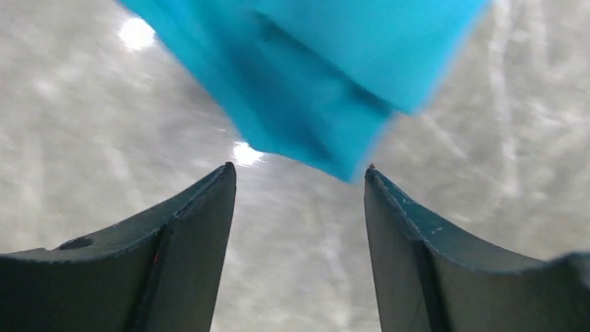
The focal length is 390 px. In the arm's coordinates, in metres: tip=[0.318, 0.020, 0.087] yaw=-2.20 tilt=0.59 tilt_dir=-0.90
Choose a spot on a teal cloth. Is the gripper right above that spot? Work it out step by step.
Teal cloth: pixel (319, 10)
Going straight down, the gripper lands at: (285, 131)
Gap right in the image ≈ 0.015 m
Gap up in the image ≈ 0.061 m
Image right, in the arm's axes = (cos(yaw), sin(yaw)) = (cos(-2.20), sin(-2.20)) = (-0.589, -0.808)
Image up, in the arm's axes = (-sin(yaw), cos(yaw)) = (0.808, -0.589)
Move = gap right × image right + gap up × image up = 0.015 × (-0.589, -0.808) + 0.061 × (0.808, -0.589) = (0.040, -0.048) m
Goal = tip + move = (0.318, 0.020) + (0.040, -0.048) = (0.358, -0.028) m
Distance to move = √(0.040² + (-0.048)²) = 0.062 m
Lined up (within 0.02 m)? 0.062 ≥ 0.02, so no
